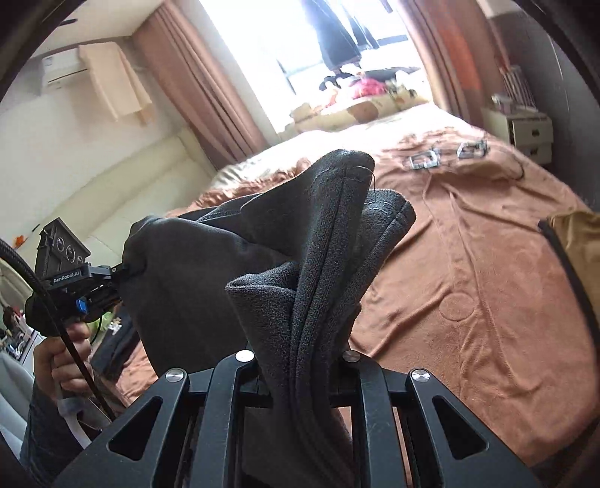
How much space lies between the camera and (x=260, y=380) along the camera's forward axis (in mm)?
79

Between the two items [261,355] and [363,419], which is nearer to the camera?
[363,419]

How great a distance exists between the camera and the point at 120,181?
3.849ft

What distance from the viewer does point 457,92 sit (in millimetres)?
1002

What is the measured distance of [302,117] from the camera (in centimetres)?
154.7

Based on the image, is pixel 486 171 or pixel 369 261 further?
pixel 486 171

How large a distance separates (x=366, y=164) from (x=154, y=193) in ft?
5.556

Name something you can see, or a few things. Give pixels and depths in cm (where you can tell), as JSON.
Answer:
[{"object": "tan garment", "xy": [578, 244]}, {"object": "blanket", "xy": [469, 263], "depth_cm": 28.1}]

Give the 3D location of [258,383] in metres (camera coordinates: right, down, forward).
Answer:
(-0.014, 0.048, 0.077)

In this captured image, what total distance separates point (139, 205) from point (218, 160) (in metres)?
0.762

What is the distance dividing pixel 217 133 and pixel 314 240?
6.201 feet

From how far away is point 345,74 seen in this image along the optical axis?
1.507m

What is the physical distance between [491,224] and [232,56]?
1996mm

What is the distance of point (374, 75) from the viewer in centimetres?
139.5

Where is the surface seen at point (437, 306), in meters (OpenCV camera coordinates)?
(0.181, 0.069, 0.264)

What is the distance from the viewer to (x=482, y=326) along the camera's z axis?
206 mm

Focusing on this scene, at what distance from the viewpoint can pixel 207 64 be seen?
1.272 metres

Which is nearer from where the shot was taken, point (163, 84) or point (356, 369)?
point (356, 369)
